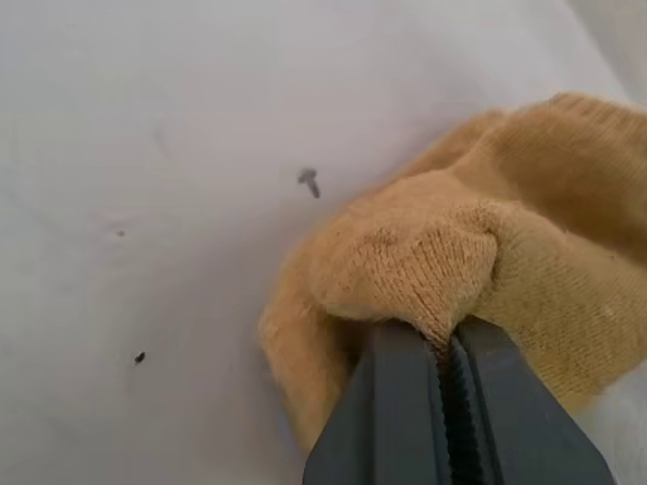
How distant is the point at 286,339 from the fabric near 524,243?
Approx. 4.7 cm
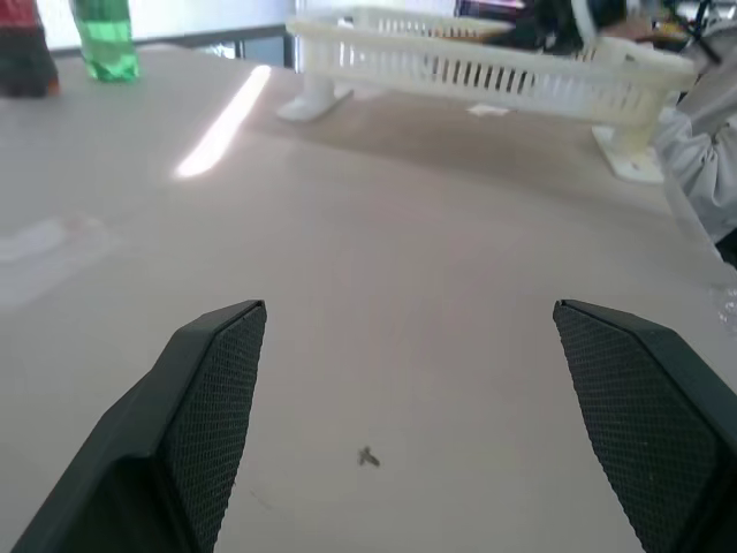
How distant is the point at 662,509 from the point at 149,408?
Approx. 7.6 cm
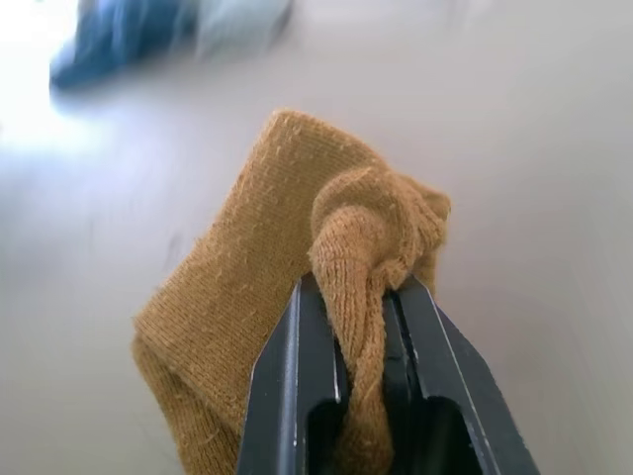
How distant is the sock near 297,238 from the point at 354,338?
Approx. 4.6 cm
